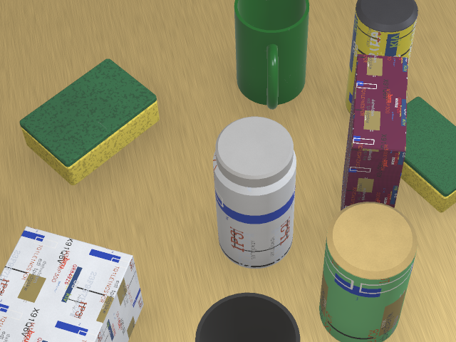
Could you estimate how much farther the sponge seen at (90, 121) is from the camera than the can seen at (366, 271)? [inches] No need to be exact. Leave out the unit.
8
Let me know the depth of the surface at (70, 92). [inches] No need to be exact. Leave out the unit.
35
The box seen at (376, 131) and the mug seen at (271, 49): which of them is farther from the lens?
mug
Which sits closer to the camera, the surface at (336, 184) or the surface at (276, 144), in this frame?
surface at (276, 144)
